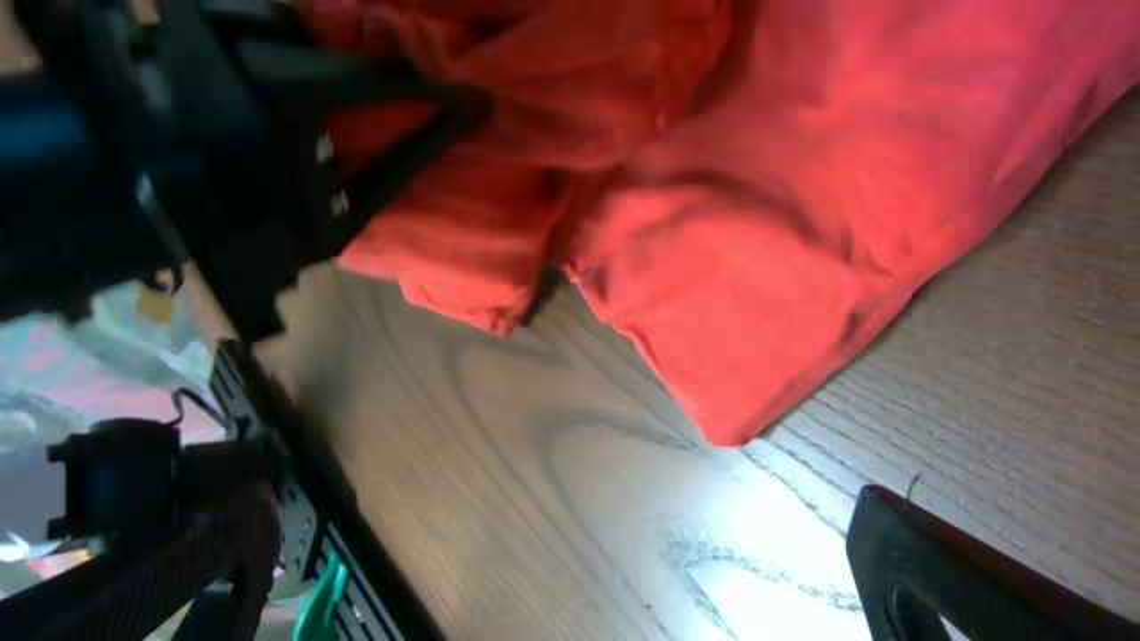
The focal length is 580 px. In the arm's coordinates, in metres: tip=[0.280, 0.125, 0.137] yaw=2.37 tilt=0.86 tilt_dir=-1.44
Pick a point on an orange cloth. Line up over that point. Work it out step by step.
Orange cloth: at (750, 210)
Spot straight below the gripper: (847, 435)
Offset right in the image ≈ -0.027 m
Offset up in the image ≈ 0.082 m
Image right, in the arm's axes = (cos(yaw), sin(yaw)) = (cos(2.37), sin(2.37)) = (-0.717, 0.697)
Image up, in the arm's axes = (-sin(yaw), cos(yaw)) = (-0.697, -0.717)
Move = offset right × image right + offset up × image up = -0.027 × (-0.717, 0.697) + 0.082 × (-0.697, -0.717) = (-0.038, -0.078) m
Goal = tip + move = (0.280, 0.125) + (-0.038, -0.078) = (0.242, 0.047) m
Distance to move = √((-0.038)² + (-0.078)²) = 0.087 m
Already lined up (within 0.02 m)? 0.087 ≥ 0.02, so no
